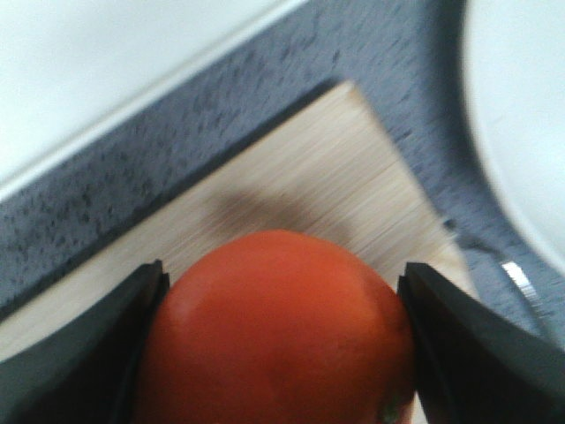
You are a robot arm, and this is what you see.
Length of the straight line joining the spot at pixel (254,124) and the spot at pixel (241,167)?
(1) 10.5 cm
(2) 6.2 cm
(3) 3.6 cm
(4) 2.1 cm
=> 4
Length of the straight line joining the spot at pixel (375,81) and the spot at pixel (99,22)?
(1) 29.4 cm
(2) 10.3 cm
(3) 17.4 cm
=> 2
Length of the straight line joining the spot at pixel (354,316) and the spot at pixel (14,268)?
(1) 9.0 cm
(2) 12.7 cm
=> 2
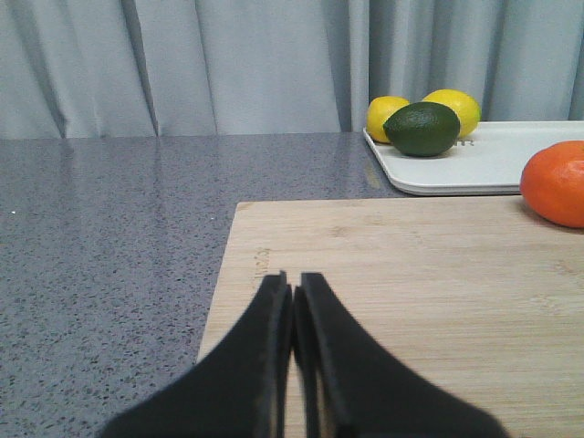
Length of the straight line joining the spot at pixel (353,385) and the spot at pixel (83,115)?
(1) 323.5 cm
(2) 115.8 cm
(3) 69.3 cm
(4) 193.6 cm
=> 3
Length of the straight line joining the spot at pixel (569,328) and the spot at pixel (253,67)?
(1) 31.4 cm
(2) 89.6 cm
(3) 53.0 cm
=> 3
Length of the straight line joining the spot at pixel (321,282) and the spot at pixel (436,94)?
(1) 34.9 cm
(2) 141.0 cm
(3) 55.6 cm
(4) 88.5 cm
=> 3
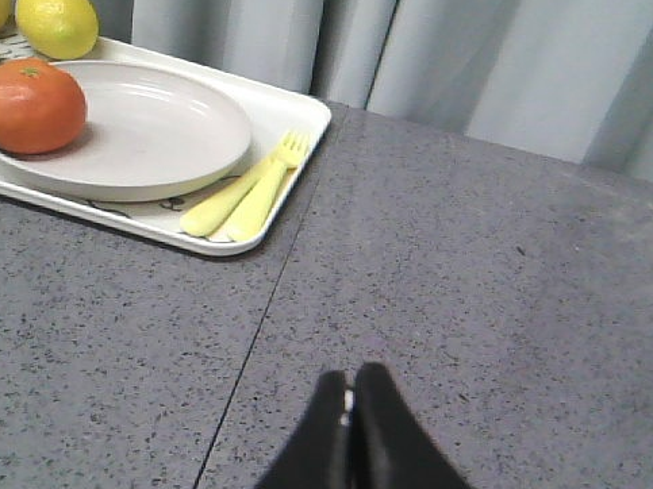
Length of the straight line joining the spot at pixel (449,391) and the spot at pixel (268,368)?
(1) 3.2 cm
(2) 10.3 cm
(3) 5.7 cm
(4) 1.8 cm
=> 2
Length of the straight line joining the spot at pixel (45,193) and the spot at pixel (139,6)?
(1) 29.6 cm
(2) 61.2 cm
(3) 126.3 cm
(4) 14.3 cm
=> 1
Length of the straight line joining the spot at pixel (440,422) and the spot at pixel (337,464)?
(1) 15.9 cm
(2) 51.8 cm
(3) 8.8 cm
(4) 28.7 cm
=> 4
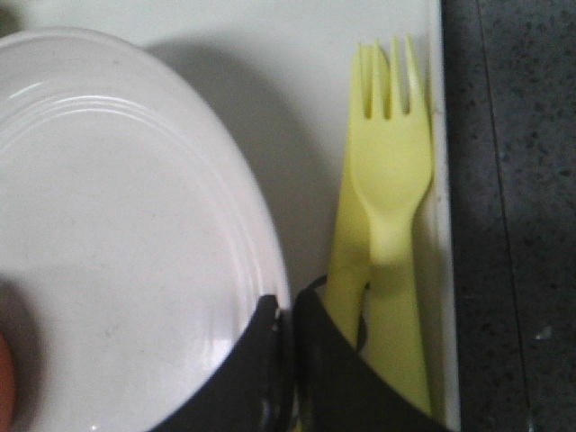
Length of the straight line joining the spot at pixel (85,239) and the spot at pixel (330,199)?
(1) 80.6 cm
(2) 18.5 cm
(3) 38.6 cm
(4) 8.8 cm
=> 4
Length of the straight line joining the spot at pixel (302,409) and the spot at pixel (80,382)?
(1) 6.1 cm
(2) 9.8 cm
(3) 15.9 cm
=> 2
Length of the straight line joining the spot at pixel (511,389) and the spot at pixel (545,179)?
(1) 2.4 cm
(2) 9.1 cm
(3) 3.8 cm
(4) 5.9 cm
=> 4
